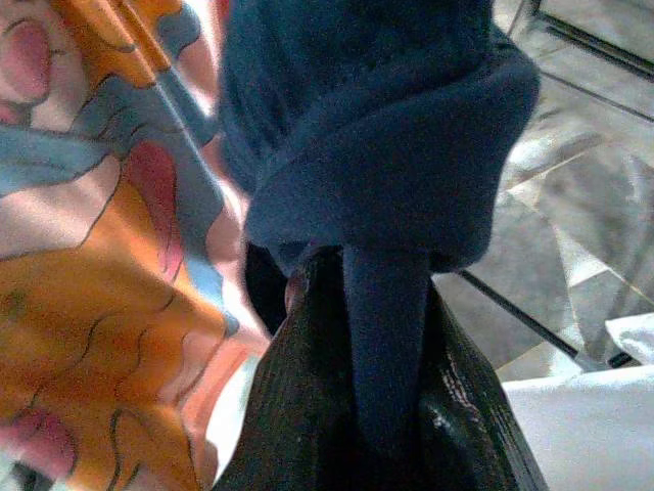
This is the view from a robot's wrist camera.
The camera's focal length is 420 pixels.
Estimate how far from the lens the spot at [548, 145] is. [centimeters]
98.5 cm
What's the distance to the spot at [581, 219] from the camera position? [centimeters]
90.0 cm
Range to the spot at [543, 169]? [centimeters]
95.9 cm
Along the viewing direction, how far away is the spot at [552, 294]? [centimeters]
82.8 cm
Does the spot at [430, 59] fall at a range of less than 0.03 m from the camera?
No
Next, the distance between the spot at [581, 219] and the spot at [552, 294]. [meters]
0.198 m
